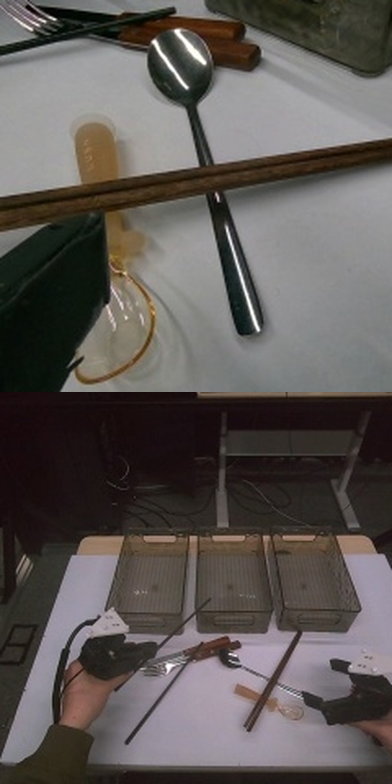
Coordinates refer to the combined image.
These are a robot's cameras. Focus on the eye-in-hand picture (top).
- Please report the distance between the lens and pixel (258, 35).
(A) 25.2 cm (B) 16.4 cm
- A
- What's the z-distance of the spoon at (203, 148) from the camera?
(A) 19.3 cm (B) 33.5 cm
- A
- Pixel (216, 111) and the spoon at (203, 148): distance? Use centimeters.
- 3.0 cm
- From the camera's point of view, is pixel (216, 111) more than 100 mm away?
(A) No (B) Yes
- B
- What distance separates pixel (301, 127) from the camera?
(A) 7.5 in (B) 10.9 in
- A
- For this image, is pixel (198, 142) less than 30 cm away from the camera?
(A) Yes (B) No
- A
